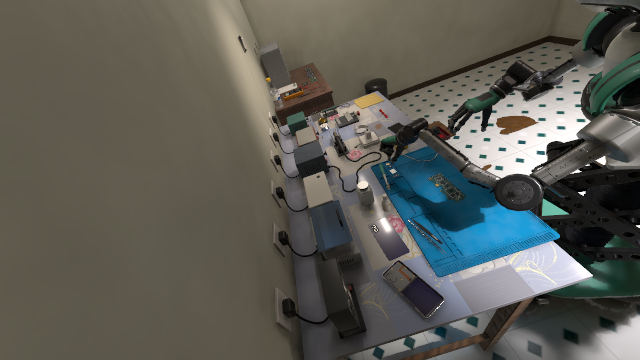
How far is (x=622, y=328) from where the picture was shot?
0.956m

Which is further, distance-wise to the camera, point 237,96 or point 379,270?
point 237,96

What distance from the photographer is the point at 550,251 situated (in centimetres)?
62.2

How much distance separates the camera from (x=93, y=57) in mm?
293

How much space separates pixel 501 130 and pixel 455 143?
38.7 centimetres

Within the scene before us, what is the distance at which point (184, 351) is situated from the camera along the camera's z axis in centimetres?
27.3

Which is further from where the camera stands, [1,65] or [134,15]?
[134,15]

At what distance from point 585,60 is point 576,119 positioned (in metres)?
1.562

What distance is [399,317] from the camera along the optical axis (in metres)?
0.613

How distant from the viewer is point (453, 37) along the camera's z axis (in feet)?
8.553

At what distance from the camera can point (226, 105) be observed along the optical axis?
0.726 meters

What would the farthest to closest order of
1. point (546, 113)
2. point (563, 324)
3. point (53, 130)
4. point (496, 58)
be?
point (496, 58), point (546, 113), point (563, 324), point (53, 130)

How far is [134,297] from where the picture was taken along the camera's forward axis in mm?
238

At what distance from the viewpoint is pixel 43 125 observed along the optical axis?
212mm

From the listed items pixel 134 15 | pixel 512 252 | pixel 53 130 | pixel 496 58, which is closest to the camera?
pixel 53 130

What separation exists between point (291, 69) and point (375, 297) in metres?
2.447

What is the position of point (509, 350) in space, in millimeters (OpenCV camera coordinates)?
(830, 747, 1006)

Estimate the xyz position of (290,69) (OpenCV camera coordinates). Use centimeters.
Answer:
(-32.2, -120.4, 250.1)

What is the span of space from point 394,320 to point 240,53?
4.555 feet

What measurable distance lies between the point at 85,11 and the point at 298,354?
0.781 metres

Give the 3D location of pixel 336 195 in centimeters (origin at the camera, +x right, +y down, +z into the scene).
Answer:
(7.2, 6.8, 100.6)

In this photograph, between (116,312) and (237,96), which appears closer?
(116,312)

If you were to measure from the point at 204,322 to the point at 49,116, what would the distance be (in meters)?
0.294
